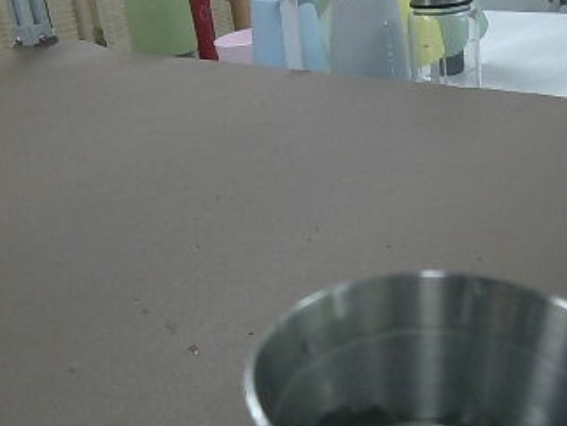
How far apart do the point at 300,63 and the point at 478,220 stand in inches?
15.18

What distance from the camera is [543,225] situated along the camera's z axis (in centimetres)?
37.6

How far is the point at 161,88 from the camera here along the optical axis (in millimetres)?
695

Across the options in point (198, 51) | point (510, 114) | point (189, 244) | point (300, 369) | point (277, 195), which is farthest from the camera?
point (198, 51)

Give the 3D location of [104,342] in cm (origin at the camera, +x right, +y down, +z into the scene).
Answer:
(-7.2, 5.2, 34.2)

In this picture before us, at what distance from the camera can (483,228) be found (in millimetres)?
381

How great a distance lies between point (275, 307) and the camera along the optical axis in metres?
0.35

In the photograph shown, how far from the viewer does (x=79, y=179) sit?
0.52 metres

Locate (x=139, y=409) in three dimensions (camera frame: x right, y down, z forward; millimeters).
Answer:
(-50, 69, 297)

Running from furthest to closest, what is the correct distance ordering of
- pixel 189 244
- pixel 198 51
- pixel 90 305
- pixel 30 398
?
pixel 198 51, pixel 189 244, pixel 90 305, pixel 30 398

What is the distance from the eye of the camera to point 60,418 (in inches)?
11.82

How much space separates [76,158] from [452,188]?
263mm

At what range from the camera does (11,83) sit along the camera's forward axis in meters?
0.78

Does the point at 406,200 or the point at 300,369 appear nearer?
the point at 300,369

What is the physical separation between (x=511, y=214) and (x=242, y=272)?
133 millimetres

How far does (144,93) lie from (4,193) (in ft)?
0.65

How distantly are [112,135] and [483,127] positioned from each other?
26.2 centimetres

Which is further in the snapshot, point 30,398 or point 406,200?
point 406,200

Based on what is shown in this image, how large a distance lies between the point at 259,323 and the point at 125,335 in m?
0.06

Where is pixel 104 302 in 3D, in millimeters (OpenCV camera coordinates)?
(-79, 39, 373)

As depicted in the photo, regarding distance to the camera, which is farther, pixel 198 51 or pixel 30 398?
pixel 198 51

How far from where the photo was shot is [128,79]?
736 millimetres

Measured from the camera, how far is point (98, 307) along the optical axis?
36.8 centimetres
